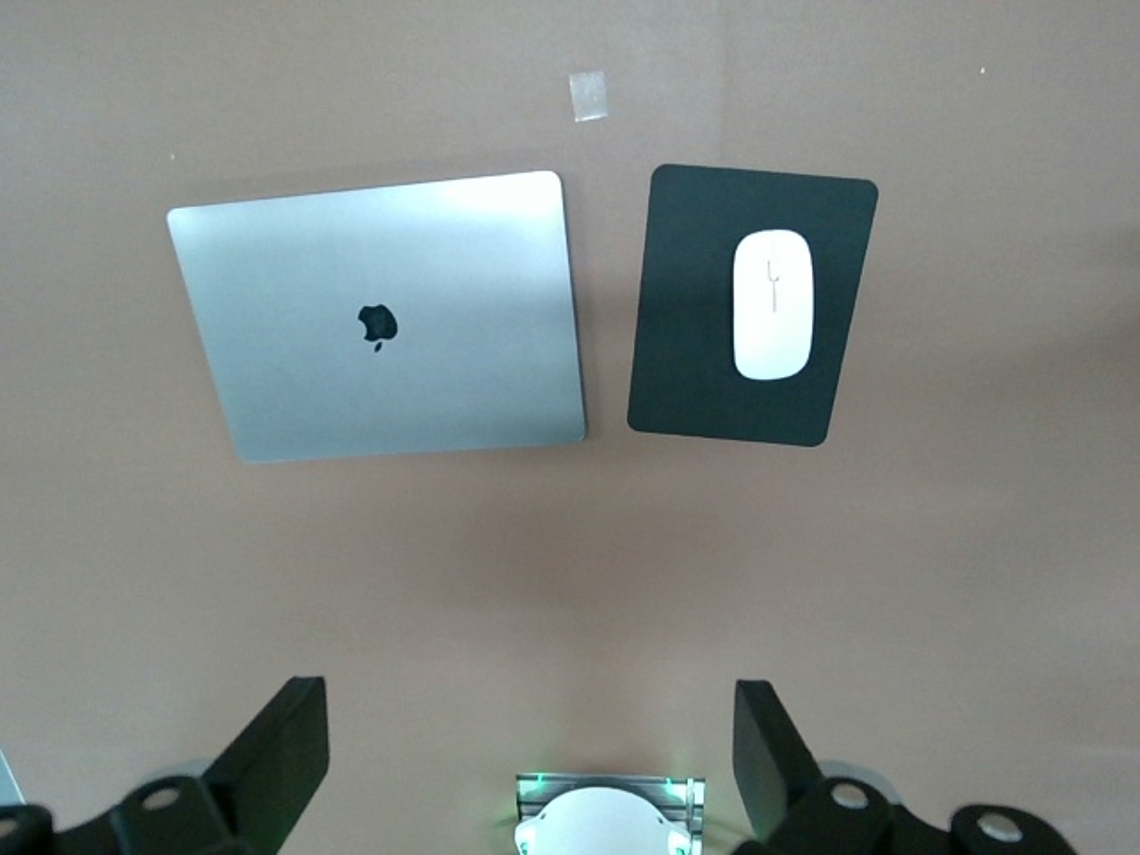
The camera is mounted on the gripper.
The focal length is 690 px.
The mouse at [773, 284], the silver laptop: bigger?
A. the mouse
B. the silver laptop
B. the silver laptop
how far apart the silver laptop at [385, 319] and the mouse at [773, 284]
A. 5.5 in
B. 11.6 in
B. 11.6 in
How wide do my fingers need to spread to hold the mouse at [773, 284]?
A. 1.2 in
B. 2.3 in
B. 2.3 in
how wide would u say the silver laptop is
A. 8.3 in
B. 13.4 in
C. 21.6 in
D. 5.1 in
A. 8.3 in
